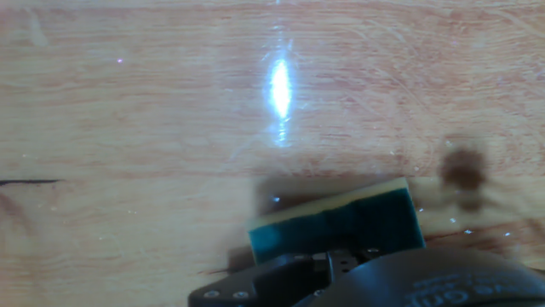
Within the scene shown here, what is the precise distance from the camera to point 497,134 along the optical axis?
0.759 ft

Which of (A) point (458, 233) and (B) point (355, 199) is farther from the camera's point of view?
(A) point (458, 233)

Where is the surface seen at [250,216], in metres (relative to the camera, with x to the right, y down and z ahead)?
(-0.017, 0.037, 0.235)

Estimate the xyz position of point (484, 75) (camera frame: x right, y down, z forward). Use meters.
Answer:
(0.123, -0.047, 0.230)

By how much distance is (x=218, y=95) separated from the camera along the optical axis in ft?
0.759

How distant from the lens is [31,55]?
23.1 cm

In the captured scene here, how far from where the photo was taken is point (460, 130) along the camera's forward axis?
9.11 inches

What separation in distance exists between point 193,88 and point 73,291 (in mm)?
145

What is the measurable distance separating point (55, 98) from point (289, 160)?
5.73 inches

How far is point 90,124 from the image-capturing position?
23.3cm

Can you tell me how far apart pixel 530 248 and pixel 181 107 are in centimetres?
22.7

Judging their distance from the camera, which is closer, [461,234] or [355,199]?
[355,199]

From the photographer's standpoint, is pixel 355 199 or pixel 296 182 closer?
pixel 355 199

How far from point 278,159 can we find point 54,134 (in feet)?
0.444

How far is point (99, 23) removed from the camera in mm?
230

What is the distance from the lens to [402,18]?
22.9cm

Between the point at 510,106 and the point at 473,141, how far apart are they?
0.098 ft

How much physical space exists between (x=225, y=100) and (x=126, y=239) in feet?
0.342

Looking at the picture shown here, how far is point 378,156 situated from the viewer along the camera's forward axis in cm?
23.3

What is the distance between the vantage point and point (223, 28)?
0.229 m

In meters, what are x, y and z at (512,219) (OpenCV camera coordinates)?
(0.141, 0.039, 0.234)
